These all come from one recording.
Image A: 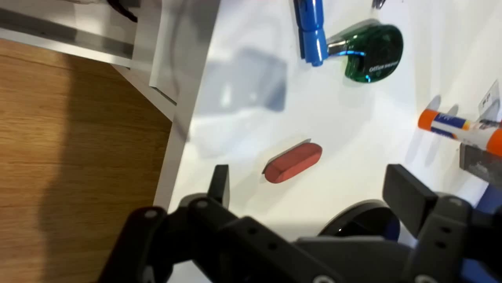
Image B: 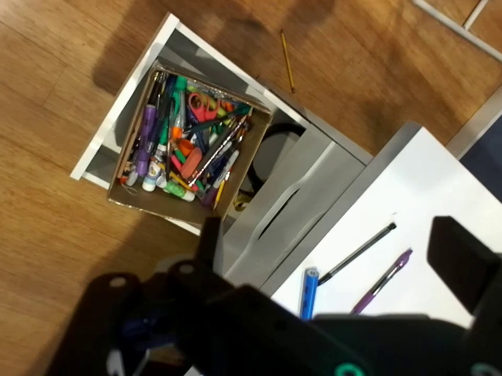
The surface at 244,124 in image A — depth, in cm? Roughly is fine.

23 cm

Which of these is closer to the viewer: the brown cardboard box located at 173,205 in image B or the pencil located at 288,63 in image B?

the brown cardboard box

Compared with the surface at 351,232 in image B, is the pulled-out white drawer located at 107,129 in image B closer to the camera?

no

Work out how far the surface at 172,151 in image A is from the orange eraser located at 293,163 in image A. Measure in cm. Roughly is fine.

10 cm

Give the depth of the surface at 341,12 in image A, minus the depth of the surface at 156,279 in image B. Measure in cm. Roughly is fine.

12 cm

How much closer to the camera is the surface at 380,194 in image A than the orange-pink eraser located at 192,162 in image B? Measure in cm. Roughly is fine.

27 cm

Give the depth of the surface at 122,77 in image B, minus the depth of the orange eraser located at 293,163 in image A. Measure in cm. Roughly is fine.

82 cm

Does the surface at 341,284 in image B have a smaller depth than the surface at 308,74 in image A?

no

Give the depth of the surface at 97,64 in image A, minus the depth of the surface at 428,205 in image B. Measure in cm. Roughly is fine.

28 cm

